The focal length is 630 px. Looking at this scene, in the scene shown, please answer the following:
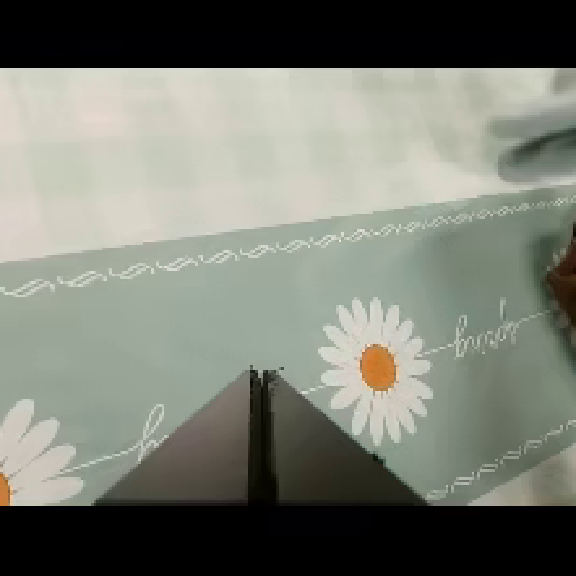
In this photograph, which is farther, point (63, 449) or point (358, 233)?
point (358, 233)

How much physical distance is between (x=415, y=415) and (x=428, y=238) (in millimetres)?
169

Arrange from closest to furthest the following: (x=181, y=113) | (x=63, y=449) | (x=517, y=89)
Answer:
1. (x=63, y=449)
2. (x=181, y=113)
3. (x=517, y=89)

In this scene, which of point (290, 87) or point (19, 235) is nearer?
point (19, 235)

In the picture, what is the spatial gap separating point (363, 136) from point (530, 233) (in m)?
0.231

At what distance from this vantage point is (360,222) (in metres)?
0.551

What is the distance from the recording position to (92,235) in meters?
0.414

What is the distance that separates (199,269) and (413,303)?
20.8 centimetres

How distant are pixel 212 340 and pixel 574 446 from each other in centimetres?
40.9

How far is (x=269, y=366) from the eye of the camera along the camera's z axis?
18.20 inches

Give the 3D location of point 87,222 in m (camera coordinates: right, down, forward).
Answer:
(-0.134, -0.043, 0.414)

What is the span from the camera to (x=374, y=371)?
0.516 m

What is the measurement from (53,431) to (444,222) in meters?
0.406

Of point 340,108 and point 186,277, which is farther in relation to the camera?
point 340,108

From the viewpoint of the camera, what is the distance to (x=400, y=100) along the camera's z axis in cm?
62.0

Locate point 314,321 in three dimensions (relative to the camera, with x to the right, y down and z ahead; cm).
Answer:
(2.1, 2.7, 49.5)

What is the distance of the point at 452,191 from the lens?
62.9 centimetres

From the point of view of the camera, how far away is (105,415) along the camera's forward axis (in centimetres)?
38.8

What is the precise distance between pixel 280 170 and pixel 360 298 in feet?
0.413

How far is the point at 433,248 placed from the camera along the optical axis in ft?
1.948

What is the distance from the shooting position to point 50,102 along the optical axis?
1.383 ft

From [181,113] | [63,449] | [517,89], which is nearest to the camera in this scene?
[63,449]

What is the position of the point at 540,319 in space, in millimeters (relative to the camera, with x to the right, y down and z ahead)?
(260, 32, 652)
